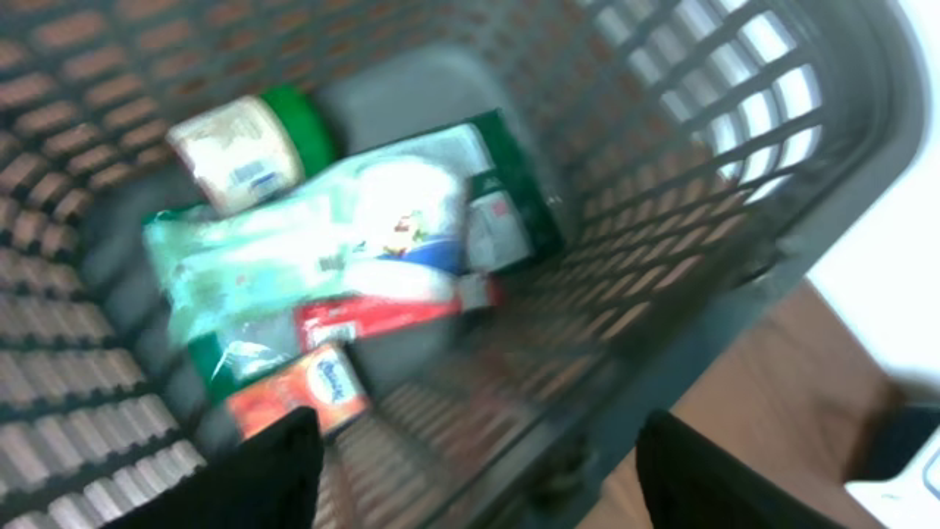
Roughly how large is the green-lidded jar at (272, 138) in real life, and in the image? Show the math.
Physical size: about 9.0 cm
Opposite edges: (194, 175), (320, 116)
Size in the image = sqrt((320 - 194)^2 + (175 - 116)^2) = 139 px
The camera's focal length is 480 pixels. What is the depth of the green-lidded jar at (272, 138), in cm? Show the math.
Distance from the camera = focal length * physical size / size in the image = 480 * 9.0 / 139 = 31.1 cm
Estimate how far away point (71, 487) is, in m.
0.193
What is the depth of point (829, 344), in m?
0.530
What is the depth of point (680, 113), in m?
0.317
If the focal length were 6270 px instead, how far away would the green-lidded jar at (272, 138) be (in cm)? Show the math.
Distance from the camera = focal length * physical size / size in the image = 6270 * 9.0 / 139 = 406.0 cm
